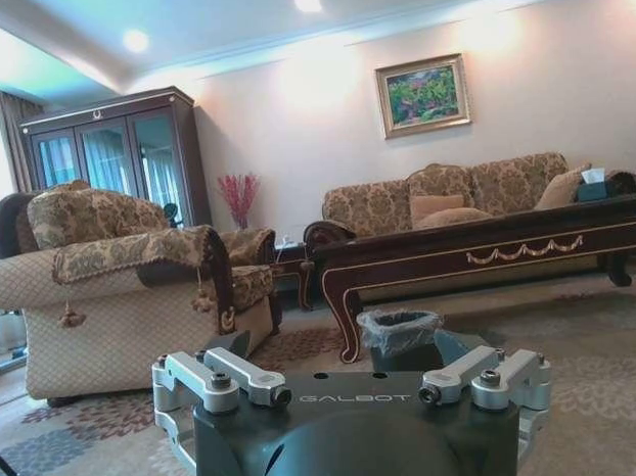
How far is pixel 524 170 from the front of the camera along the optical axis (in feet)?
11.057

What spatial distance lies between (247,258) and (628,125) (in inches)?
140.07

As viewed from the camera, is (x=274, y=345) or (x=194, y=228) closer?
(x=194, y=228)

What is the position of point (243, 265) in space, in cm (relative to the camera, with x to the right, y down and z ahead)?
(-42.6, 16.0, 235.9)

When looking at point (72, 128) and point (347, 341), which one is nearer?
point (347, 341)

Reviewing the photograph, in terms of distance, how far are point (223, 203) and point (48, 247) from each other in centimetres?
239.3

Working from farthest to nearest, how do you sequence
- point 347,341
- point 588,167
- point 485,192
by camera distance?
point 485,192 → point 588,167 → point 347,341

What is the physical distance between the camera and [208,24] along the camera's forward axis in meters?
3.561

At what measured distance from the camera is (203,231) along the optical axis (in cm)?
152.3

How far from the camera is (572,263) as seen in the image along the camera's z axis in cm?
271.1

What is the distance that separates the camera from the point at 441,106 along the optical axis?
3768mm

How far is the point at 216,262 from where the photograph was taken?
5.510ft

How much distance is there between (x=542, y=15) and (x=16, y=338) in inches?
213.20

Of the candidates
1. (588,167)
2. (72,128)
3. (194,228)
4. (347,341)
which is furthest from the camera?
(72,128)

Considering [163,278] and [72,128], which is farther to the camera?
[72,128]

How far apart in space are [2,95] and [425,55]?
3952 mm

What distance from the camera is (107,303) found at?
170.0cm

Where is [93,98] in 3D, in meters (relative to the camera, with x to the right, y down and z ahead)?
(-2.286, -1.423, 4.156)

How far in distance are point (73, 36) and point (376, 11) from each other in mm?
2646

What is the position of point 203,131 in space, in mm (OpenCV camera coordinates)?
(-1129, -1060, 4059)

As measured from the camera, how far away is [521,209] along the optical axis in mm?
3236

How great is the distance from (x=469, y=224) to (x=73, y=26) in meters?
3.498

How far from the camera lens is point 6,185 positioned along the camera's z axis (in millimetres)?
3713
